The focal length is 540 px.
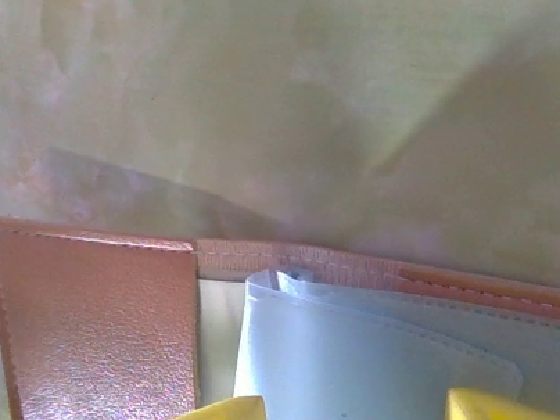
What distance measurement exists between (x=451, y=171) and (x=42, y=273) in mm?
110

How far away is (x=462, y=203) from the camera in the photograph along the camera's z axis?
90mm

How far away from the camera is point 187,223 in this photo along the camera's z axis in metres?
0.130

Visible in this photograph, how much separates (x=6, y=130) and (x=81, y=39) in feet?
0.147

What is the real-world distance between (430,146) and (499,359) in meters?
0.039

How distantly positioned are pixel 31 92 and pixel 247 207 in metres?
0.078

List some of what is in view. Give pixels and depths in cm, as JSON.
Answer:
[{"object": "card holder", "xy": [106, 329], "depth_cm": 14.0}]

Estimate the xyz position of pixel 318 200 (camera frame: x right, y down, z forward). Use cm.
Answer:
(0.8, -0.2, 10.7)

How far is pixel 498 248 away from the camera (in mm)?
88

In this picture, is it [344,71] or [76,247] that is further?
[76,247]

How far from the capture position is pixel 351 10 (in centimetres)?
9.5

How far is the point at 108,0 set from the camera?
5.17 inches

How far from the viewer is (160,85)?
0.415ft

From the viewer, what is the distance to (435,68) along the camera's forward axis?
0.290 feet

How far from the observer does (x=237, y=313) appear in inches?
4.72

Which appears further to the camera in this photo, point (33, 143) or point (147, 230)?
point (33, 143)

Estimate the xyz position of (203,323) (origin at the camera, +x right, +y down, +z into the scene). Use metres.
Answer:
(-0.017, 0.026, 0.126)

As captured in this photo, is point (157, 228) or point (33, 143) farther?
point (33, 143)
